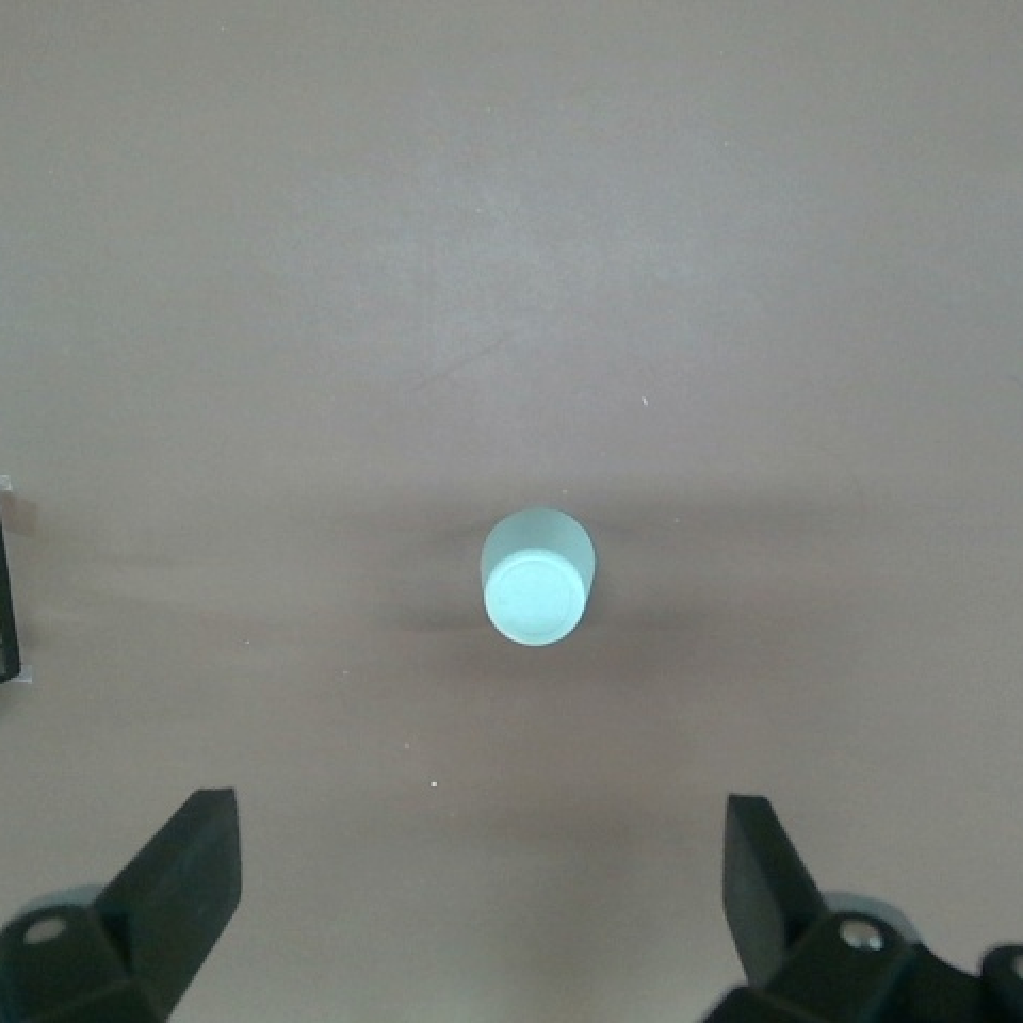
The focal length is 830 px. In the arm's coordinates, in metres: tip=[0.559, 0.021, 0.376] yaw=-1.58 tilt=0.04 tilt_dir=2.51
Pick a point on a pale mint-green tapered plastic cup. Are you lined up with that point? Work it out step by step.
Pale mint-green tapered plastic cup: at (536, 553)
Spot straight below the gripper: (531, 541)
Offset right in the picture ≈ 0.003 m
Offset up in the picture ≈ -0.005 m
Picture right, in the arm's axes = (cos(yaw), sin(yaw)) = (cos(-1.58), sin(-1.58)) = (-0.009, -1.000)
Picture up, in the arm's axes = (-sin(yaw), cos(yaw)) = (1.000, -0.009)
Move = offset right × picture right + offset up × picture up = 0.003 × (-0.009, -1.000) + (-0.005) × (1.000, -0.009) = (-0.005, -0.003) m
Goal = tip + move = (0.559, 0.021) + (-0.005, -0.003) = (0.554, 0.018) m
Length of the move = √((-0.005)² + (-0.003)²) = 0.006 m
Lined up (within 0.02 m)? 0.006 < 0.02, so yes
